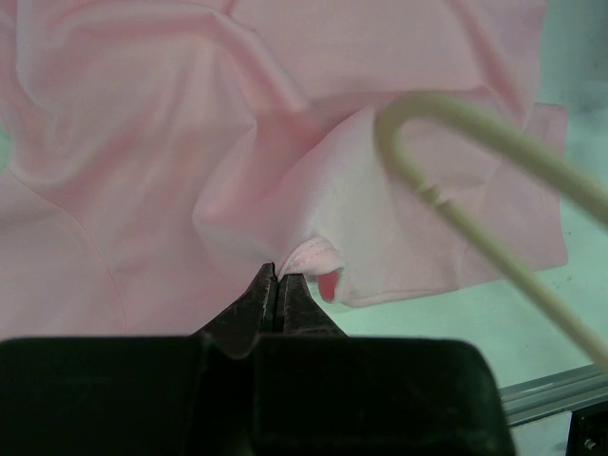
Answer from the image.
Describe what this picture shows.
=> A dark gripper pinches the edge of a pink garment spread on a pale surface, with a blurry cream-coloured curved rod close to the camera.
What's nearer the camera in this picture, the t-shirt located at (190, 143) or point (515, 434)?
=> Measured from the camera, the closer of the t-shirt located at (190, 143) and point (515, 434) is the t-shirt located at (190, 143).
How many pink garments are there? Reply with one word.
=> One
How far does point (560, 431) lie from the point of view of this shot (mm)?
=> Looking through the camera, point (560, 431) is about 415 mm away.
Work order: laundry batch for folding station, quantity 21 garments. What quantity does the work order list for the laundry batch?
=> 21 garments
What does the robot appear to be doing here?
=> It seems to be gripping a piece of clothing, perhaps to put it on a hanger.
